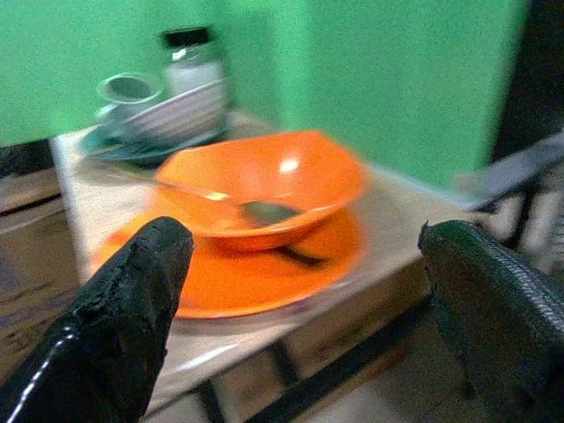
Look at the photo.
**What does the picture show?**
A blurry view past two dark gripper fingers of a table with orange dishes, a utensil, a stack of other dishes and a jar with a dark lid, against a green backdrop.

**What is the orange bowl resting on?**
The orange bowl is on an orange plate.

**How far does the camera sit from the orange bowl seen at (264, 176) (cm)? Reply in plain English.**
Maybe 35.8 centimeters.

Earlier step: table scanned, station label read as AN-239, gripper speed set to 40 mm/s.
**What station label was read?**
AN-239

